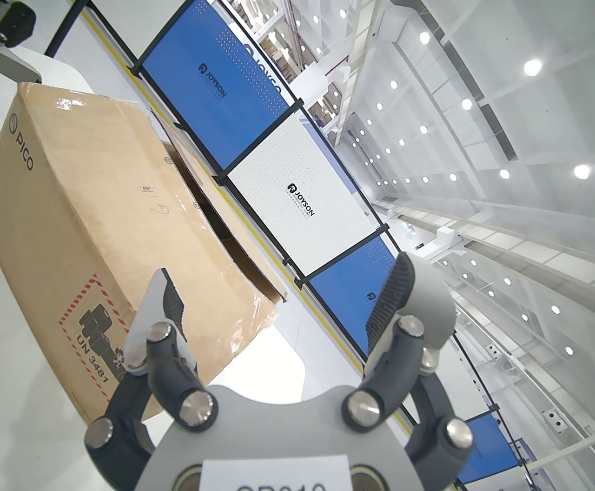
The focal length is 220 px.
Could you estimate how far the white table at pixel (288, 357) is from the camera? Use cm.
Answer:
~57.5 centimetres
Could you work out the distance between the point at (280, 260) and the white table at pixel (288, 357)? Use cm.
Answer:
~197.3 centimetres
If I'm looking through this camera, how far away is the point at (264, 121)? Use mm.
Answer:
~2184 millimetres
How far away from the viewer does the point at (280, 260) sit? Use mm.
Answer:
~2538 millimetres
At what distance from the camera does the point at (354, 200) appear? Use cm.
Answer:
~227.1 centimetres
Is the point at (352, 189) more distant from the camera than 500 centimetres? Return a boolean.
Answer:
false
